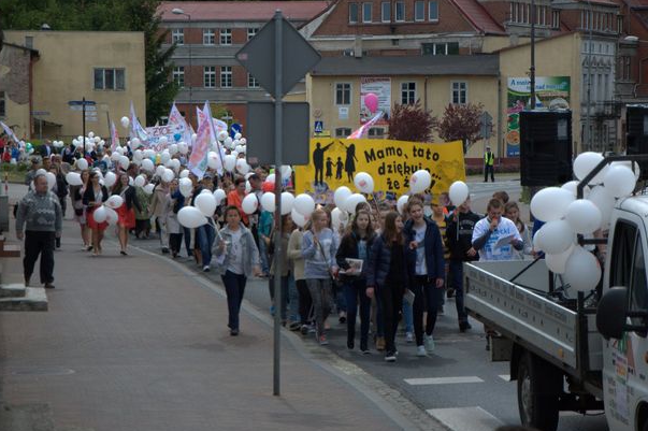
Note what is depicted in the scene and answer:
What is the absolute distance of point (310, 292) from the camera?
16878 millimetres

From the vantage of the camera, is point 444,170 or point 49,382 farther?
point 444,170

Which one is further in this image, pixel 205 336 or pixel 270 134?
pixel 205 336

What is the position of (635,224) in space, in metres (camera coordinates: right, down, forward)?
(1.96, 0.05, 9.11)

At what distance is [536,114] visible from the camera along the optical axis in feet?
40.4

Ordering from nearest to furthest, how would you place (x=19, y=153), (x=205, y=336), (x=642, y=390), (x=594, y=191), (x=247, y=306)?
(x=642, y=390) → (x=594, y=191) → (x=205, y=336) → (x=247, y=306) → (x=19, y=153)

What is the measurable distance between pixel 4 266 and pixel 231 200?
418 cm

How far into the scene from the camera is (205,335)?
671 inches

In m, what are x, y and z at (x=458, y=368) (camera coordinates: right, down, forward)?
(1.38, 1.57, 14.88)

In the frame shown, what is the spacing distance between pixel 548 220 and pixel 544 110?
2879 millimetres

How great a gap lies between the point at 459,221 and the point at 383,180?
4.12m

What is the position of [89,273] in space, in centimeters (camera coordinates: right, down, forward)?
(-395, 98, 2442)

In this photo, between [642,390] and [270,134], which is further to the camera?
[270,134]

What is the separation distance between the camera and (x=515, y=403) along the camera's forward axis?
12743 mm

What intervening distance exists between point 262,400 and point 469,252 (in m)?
5.62

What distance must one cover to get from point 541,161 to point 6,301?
8.61 m

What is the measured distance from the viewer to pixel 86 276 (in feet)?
78.1

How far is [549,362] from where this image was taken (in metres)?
10.6

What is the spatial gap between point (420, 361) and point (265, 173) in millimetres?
11011

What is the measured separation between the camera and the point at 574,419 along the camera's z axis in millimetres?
11977

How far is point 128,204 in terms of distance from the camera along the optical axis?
3030 cm

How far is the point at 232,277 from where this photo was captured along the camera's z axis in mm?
17020

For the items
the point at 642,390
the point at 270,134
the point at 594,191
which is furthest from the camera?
the point at 270,134
